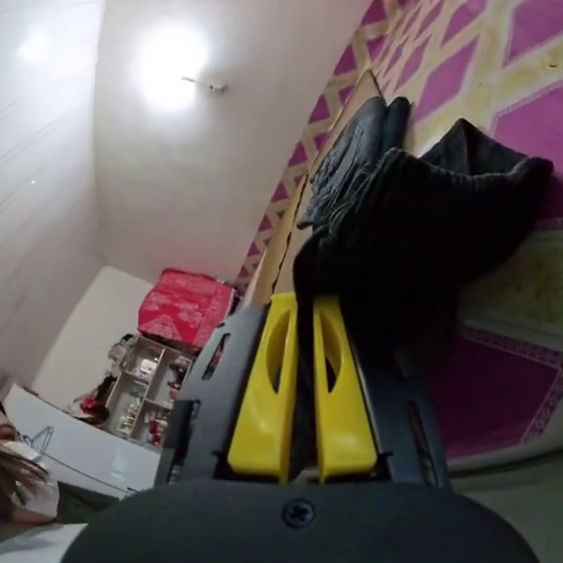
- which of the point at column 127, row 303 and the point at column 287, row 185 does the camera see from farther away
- the point at column 127, row 303
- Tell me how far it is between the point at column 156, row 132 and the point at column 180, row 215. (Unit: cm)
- about 96 centimeters
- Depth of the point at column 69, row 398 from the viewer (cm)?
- about 262 centimeters
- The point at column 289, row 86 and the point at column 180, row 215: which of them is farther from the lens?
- the point at column 180, row 215
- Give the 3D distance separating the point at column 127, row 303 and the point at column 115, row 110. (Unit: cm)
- about 248 centimeters
